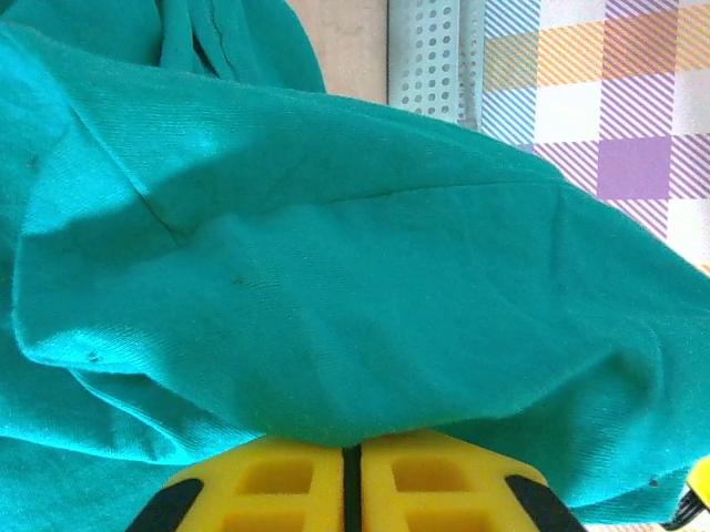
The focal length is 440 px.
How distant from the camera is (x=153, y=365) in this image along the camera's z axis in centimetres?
7.8

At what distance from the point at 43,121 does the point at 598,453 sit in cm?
13.2

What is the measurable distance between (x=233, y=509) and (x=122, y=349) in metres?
0.038

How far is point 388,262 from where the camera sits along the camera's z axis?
0.100m

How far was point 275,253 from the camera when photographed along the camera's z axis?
0.092m

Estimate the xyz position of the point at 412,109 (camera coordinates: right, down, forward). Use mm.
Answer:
(73, -183, 503)

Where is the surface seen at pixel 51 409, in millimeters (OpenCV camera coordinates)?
(-70, 33, 101)

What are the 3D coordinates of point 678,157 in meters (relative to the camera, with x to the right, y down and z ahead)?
(0.455, -0.151, 0.595)

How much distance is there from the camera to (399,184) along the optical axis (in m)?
0.108

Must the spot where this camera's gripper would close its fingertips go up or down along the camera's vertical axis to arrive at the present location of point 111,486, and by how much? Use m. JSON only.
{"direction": "down", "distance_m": 0.023}

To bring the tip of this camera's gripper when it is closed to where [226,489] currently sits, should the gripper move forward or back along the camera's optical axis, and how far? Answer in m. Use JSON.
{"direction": "back", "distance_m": 0.032}

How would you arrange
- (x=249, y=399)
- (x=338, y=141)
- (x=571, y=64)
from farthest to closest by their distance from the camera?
(x=571, y=64) > (x=338, y=141) > (x=249, y=399)

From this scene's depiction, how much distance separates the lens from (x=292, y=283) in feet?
0.287

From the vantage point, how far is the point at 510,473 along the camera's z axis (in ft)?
0.209

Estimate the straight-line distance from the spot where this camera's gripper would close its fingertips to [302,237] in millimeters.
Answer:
43

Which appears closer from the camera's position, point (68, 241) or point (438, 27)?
point (68, 241)

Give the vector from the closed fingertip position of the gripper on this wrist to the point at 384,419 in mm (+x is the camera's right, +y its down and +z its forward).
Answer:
(5, -9, -17)

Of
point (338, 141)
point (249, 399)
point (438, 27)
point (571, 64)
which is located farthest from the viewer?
point (571, 64)

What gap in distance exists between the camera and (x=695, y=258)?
0.583 meters

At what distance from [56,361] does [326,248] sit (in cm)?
5.8

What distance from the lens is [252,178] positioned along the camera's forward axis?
9.9 centimetres

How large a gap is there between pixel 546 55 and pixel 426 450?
0.749 meters

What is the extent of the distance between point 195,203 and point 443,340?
0.062 meters

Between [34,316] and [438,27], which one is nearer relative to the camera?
[34,316]

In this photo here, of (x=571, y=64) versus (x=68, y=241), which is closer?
(x=68, y=241)

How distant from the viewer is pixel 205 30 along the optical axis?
21.6cm

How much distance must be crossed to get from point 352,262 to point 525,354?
41mm
